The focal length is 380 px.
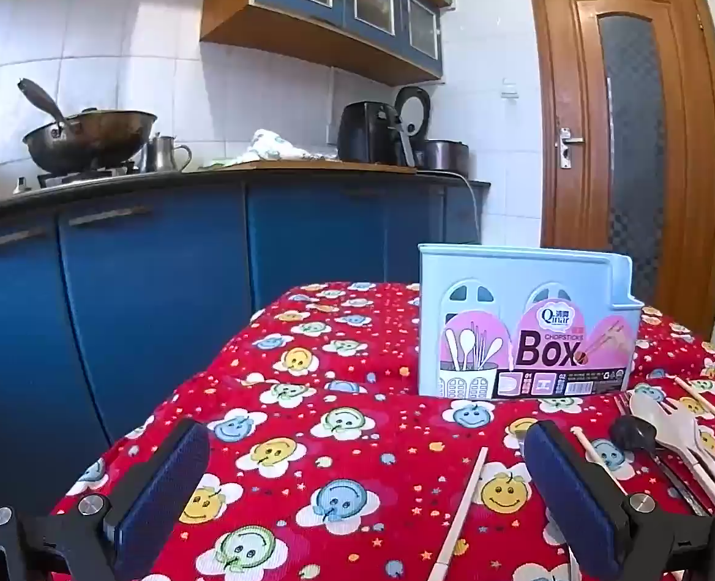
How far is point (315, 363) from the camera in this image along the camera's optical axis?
33.6 centimetres

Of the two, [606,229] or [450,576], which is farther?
[606,229]

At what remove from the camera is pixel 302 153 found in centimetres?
83.0

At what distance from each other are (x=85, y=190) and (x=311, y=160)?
1.628ft

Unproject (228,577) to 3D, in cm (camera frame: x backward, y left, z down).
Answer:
(-12.1, 5.7, 12.2)

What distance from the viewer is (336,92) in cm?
152.1

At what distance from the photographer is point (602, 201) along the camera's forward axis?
50.93 inches

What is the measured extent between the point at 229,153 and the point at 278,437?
119.9 centimetres

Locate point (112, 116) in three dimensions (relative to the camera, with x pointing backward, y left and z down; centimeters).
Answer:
(-58.5, 49.2, -35.8)

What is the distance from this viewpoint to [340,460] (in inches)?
7.88

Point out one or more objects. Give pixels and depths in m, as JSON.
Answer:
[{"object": "counter", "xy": [318, 174], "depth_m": 0.863}, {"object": "single pale wooden chopstick", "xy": [436, 576], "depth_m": 0.118}]

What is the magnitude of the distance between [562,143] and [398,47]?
2.589 feet

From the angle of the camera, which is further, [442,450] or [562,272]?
[562,272]

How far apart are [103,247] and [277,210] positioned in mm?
380

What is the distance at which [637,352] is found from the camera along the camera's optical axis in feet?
1.02

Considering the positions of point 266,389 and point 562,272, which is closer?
point 562,272

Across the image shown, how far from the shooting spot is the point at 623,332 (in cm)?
24.5

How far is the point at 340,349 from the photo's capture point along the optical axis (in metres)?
0.35
